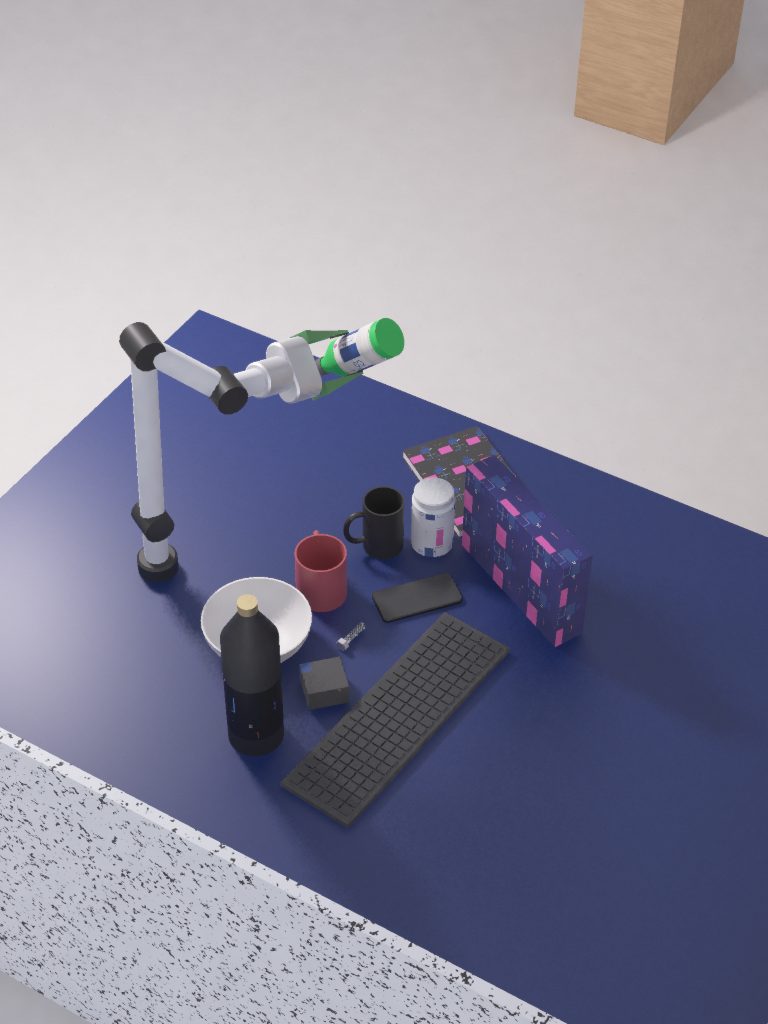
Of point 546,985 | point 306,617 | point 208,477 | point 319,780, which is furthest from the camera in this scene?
point 208,477

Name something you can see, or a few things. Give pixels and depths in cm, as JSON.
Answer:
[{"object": "bottle", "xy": [362, 348], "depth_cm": 297.4}]

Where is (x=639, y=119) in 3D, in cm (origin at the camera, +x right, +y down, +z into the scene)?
(71.0, -109.0, 507.8)

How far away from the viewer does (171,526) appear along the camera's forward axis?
9.912 feet

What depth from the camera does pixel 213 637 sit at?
117.24 inches

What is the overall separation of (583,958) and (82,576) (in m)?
1.079

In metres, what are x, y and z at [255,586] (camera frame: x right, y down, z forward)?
(-0.213, 0.123, 3.029)

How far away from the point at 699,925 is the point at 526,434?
1808 millimetres

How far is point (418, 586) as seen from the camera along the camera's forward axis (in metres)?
3.082

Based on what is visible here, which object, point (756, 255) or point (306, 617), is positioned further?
point (756, 255)

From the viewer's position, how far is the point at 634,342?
4499mm

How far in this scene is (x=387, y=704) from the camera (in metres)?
2.898

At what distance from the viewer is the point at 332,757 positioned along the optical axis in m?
2.820

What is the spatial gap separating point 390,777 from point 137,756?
39.6 centimetres

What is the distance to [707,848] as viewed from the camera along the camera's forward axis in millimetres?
2729

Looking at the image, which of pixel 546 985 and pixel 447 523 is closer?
pixel 546 985

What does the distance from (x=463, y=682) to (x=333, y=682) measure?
0.210m

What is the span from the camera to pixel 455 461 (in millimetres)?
3283
